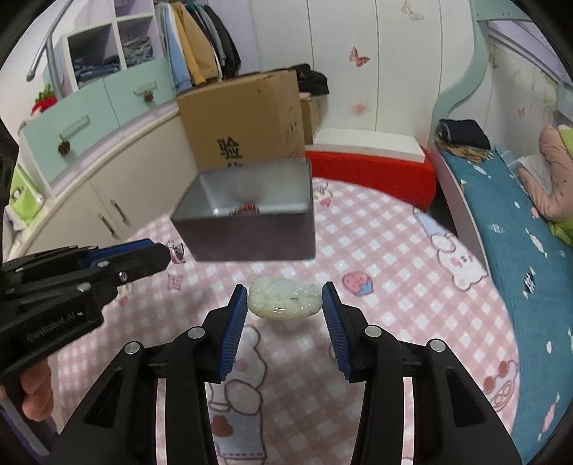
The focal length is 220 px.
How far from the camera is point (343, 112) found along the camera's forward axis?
124.9cm

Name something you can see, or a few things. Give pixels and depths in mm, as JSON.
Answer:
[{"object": "pale green stone", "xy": [283, 297], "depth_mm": 119}, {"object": "checked table", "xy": [394, 250], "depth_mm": 224}]

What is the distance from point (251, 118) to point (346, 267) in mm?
720

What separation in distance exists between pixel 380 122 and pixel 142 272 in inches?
60.34

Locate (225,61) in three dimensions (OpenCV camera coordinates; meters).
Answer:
(-0.338, -1.039, 0.963)

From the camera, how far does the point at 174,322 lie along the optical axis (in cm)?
20.0

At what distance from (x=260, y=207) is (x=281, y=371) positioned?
0.698ft

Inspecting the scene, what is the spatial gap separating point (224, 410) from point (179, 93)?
3.929 feet

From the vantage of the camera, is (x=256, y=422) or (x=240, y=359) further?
(x=240, y=359)

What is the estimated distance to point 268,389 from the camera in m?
0.149

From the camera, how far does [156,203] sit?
0.816 m

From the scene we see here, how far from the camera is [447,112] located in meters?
0.927

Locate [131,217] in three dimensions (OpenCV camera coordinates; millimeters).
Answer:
(-578, -79, 699)

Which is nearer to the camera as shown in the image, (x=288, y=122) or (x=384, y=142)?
(x=288, y=122)

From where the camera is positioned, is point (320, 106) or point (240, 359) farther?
point (320, 106)

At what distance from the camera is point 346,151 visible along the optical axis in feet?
3.724

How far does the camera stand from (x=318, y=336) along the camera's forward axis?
0.176 meters

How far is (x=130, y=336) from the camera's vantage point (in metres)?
0.188
